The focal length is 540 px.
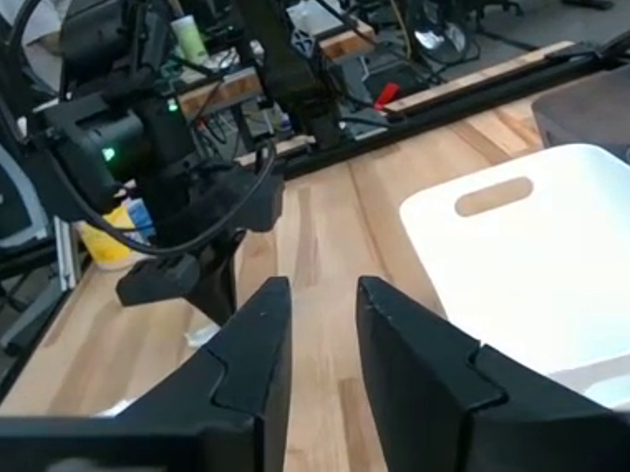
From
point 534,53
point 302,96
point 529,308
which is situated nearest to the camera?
point 529,308

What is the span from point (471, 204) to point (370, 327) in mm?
326

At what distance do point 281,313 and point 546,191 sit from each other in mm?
349

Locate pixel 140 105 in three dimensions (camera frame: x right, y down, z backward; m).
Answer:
(-0.119, -0.089, -0.356)

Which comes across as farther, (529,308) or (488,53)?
(488,53)

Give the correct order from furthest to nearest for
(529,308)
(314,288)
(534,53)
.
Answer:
(534,53) > (314,288) > (529,308)

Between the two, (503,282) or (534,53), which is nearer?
(503,282)

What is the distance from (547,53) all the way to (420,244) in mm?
547

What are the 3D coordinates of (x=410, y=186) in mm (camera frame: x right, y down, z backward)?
(104, -55, -600)

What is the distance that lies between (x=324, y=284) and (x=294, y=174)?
28.6cm

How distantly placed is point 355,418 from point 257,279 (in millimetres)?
221

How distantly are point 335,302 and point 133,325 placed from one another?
21.7 centimetres

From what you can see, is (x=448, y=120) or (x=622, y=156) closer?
(x=622, y=156)

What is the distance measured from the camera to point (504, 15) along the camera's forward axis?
15.265 ft

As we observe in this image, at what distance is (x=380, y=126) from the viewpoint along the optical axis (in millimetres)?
738

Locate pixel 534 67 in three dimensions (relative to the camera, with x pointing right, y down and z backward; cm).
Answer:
(30.5, -23.6, -75.9)

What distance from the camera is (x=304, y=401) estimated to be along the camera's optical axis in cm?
36.9

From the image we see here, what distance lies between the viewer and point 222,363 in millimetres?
69

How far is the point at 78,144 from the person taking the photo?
0.317 metres

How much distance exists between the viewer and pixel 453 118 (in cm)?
72.6

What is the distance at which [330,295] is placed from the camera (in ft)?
1.539

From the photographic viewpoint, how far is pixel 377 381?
0.094m

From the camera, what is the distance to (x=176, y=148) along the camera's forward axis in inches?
14.97
